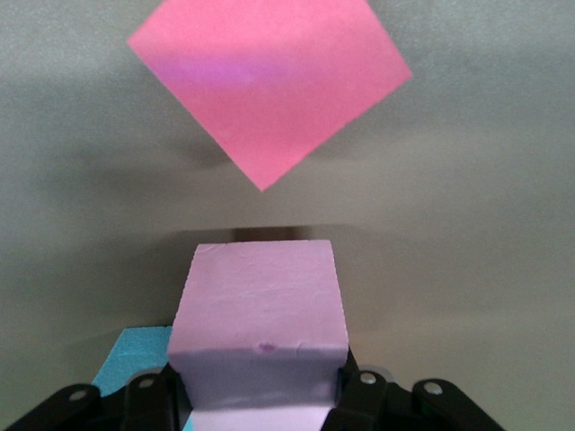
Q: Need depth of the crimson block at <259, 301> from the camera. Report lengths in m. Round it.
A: ~0.13 m
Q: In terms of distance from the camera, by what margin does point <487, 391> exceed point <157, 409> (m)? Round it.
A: ~0.15 m
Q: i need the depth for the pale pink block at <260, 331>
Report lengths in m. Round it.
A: ~0.12 m
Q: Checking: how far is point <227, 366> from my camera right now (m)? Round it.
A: ~0.12 m
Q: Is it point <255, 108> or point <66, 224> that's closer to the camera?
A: Point <255, 108>
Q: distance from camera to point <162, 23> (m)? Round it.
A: ~0.10 m
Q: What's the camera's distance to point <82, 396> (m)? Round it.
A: ~0.10 m
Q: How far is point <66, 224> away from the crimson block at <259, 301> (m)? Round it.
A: ~0.13 m
